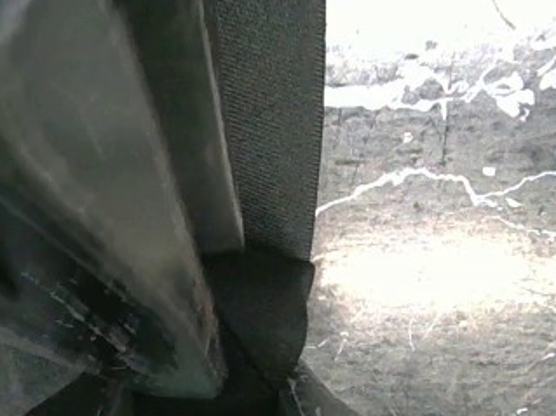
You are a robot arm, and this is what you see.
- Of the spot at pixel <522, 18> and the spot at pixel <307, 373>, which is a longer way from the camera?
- the spot at pixel <522, 18>
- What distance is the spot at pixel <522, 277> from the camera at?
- 153 millimetres
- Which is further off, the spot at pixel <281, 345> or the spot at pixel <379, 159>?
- the spot at pixel <379, 159>
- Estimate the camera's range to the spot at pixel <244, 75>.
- 129 millimetres
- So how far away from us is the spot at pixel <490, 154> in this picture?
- 145 millimetres
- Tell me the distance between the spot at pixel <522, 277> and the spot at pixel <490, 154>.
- 29 millimetres
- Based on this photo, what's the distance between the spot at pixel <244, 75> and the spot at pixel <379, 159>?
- 34 millimetres
